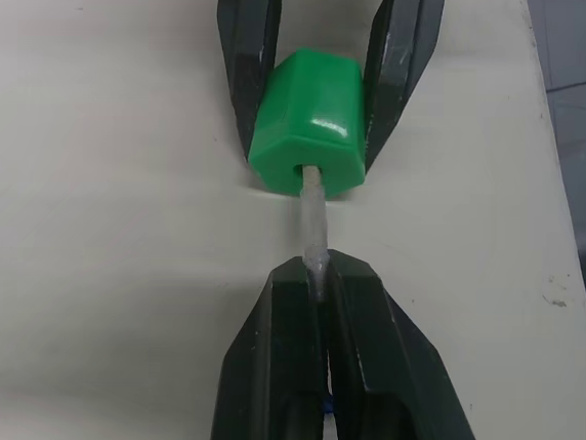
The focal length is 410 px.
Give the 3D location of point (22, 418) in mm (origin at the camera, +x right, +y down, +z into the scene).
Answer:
(-64, 47, 90)

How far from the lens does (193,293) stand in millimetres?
105

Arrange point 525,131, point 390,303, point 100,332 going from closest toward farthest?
point 390,303 < point 100,332 < point 525,131

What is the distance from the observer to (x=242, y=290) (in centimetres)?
10.6

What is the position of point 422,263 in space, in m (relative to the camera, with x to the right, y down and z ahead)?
(0.037, 0.012, 0.115)

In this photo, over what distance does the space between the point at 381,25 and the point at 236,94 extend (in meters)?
0.04

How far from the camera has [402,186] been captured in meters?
0.12

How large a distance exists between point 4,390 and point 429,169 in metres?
0.13

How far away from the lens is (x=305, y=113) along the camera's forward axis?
0.10m

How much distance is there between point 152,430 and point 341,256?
59 millimetres

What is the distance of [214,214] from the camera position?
11.4cm

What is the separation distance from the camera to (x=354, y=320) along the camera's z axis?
0.219ft

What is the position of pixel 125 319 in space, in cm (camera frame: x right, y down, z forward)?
(-4.3, 2.5, 10.0)

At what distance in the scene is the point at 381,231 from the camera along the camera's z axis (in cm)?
11.7

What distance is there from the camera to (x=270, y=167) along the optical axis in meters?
0.11

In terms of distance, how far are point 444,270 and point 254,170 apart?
0.06 metres

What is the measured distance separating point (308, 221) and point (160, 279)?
43 millimetres

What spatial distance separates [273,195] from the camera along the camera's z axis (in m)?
0.12

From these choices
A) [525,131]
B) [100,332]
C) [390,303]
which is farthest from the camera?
[525,131]

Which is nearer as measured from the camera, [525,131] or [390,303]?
[390,303]

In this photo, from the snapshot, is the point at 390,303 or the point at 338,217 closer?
the point at 390,303

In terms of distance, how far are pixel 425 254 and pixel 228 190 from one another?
6.0 cm

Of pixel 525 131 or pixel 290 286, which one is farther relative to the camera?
pixel 525 131
